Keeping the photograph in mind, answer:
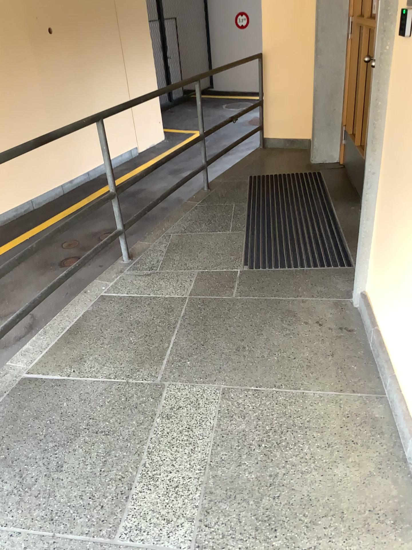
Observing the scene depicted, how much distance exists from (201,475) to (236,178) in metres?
3.12

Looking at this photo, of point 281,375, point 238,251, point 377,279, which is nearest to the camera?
point 281,375

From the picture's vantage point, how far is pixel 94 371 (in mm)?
2098

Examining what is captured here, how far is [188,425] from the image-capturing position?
1.77 m

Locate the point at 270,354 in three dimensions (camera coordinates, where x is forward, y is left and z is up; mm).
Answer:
(2090, -301, -393)

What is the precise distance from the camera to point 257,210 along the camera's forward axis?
3.53 m

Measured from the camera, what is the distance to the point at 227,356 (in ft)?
6.91

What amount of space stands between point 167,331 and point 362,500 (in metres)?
1.19

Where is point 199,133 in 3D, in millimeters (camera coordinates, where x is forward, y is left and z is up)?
(3779, 46, 1129)

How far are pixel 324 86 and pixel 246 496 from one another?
11.6 feet

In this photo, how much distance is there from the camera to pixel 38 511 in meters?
1.51

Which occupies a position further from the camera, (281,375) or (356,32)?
(356,32)

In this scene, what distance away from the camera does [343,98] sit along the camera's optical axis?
152 inches

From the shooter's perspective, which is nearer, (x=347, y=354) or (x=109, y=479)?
(x=109, y=479)

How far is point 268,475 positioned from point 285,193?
8.72 feet

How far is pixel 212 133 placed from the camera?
4.07 metres

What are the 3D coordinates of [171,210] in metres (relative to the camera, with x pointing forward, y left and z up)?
(3.67, 0.27, 0.47)

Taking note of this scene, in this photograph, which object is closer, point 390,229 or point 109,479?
point 109,479

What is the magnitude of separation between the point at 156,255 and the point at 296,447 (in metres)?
1.72

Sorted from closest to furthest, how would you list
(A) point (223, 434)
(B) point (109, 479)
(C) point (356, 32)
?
(B) point (109, 479) < (A) point (223, 434) < (C) point (356, 32)

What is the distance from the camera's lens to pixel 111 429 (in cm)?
178

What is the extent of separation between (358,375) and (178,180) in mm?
2224

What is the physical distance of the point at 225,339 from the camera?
2215mm
